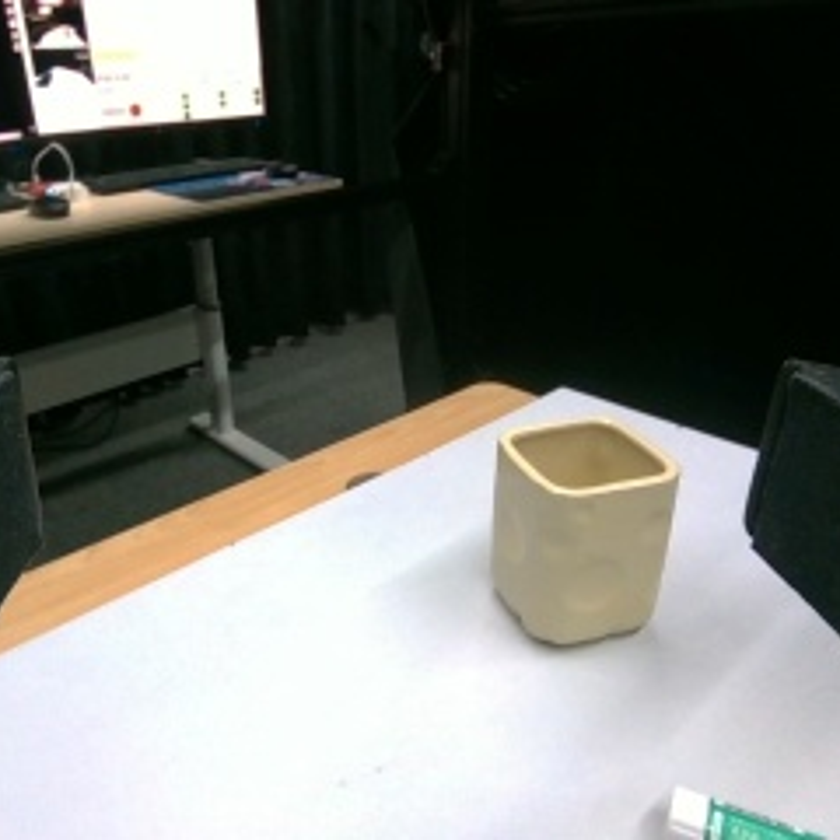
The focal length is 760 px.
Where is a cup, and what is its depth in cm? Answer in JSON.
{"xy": [572, 579], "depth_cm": 41.4}
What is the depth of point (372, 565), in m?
0.53
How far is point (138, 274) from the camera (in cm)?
228.4
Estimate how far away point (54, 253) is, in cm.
117.9
